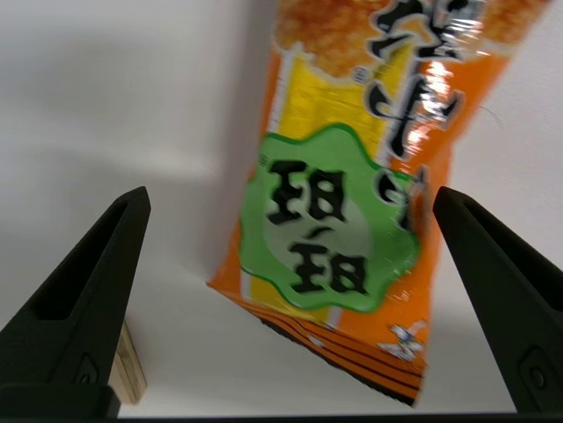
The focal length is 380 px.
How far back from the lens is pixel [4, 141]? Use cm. 19.9 centimeters.
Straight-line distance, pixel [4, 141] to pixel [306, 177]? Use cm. 17.5 centimeters.
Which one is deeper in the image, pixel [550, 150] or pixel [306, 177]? Pixel [550, 150].
